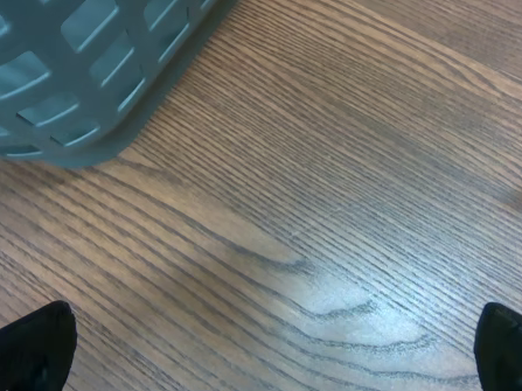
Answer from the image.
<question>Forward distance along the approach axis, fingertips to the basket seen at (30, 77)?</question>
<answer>Estimated 2.3 inches.</answer>
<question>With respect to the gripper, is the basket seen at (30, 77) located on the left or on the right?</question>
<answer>Hmm, left.</answer>
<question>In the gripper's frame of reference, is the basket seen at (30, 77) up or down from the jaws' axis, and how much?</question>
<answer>That's 2.0 inches up, gripper frame.</answer>
